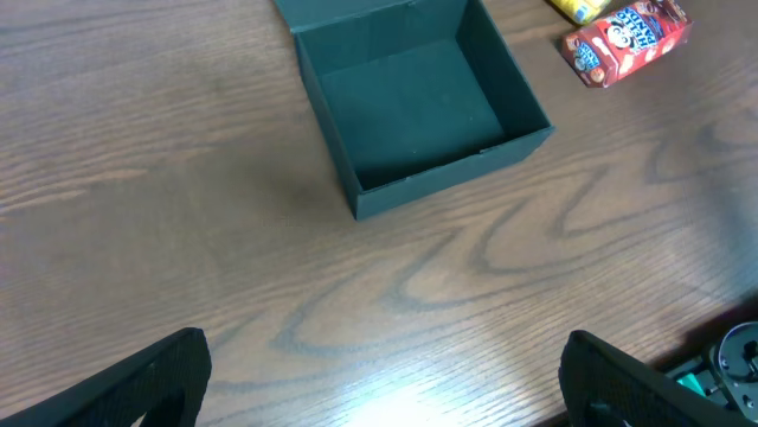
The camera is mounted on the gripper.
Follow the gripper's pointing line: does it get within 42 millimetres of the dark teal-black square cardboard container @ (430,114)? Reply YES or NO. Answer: NO
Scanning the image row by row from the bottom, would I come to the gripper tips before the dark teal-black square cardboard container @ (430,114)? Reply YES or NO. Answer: YES.
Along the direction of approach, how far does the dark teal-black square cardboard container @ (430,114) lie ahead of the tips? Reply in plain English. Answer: It's 381 millimetres.
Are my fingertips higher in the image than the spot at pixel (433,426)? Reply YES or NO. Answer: YES.
